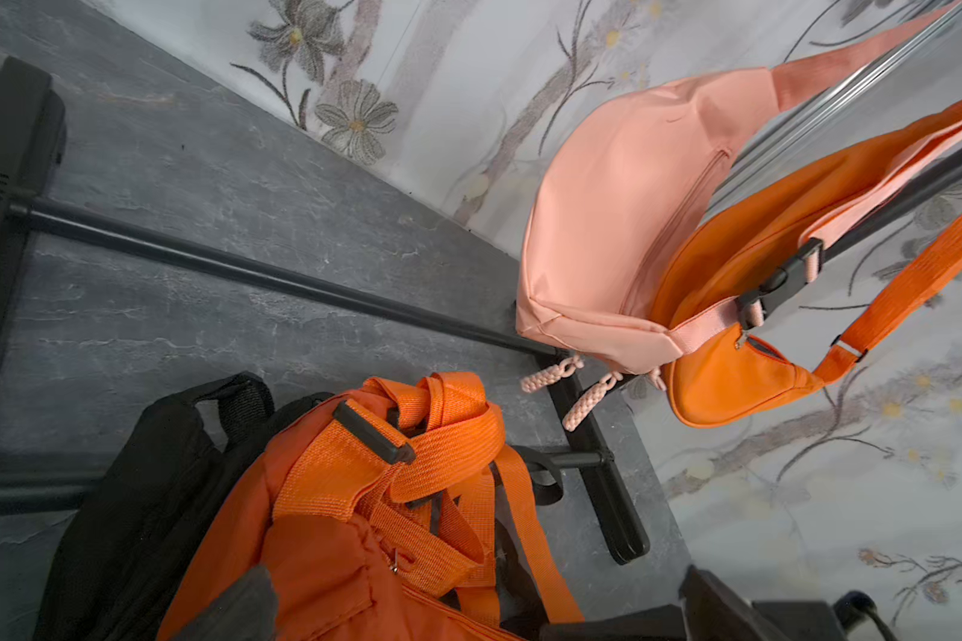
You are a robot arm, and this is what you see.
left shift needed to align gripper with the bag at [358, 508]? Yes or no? yes
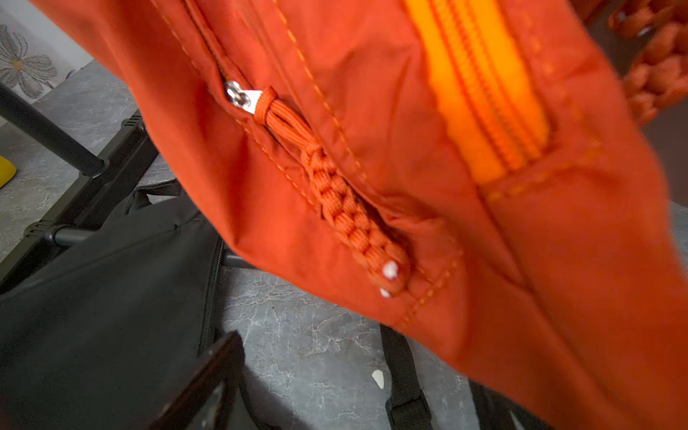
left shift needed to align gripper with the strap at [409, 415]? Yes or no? no
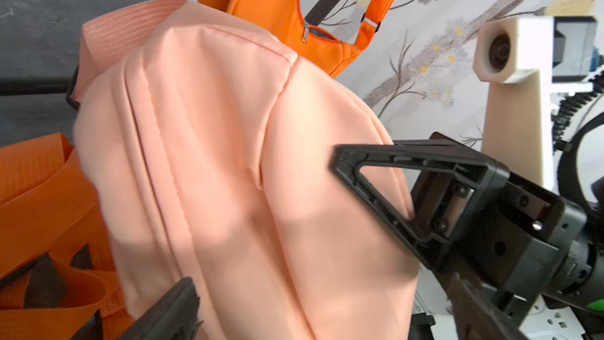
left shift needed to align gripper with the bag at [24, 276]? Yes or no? yes
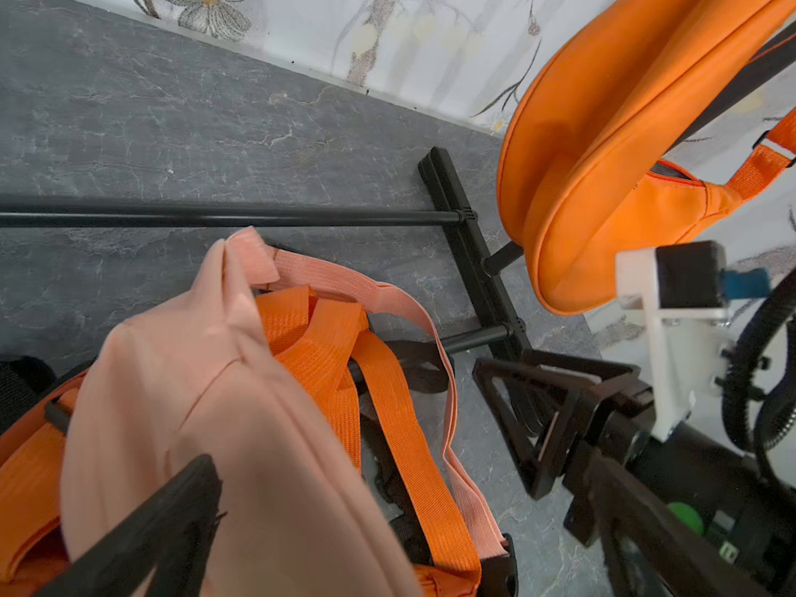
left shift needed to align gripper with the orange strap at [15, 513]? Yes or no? yes
